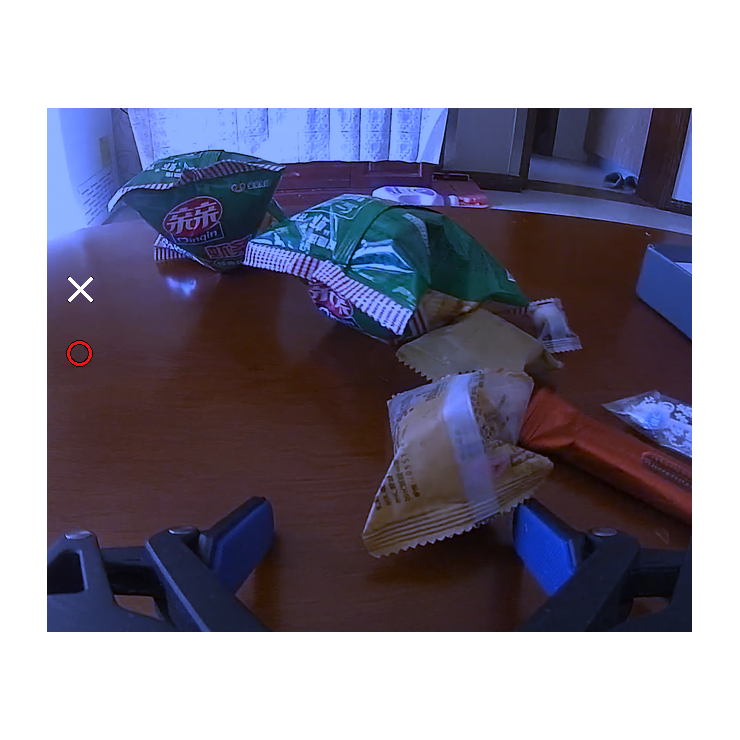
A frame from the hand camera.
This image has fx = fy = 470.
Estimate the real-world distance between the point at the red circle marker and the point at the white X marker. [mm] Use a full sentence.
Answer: The Euclidean distance from the point at the red circle marker to the point at the white X marker measures 101 millimeters.
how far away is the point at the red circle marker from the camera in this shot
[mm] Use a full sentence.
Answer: The image puts the point at the red circle marker at a depth of 249 millimeters.
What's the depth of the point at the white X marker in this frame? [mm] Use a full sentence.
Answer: The point at the white X marker lies at roughly 319 millimeters from the camera.
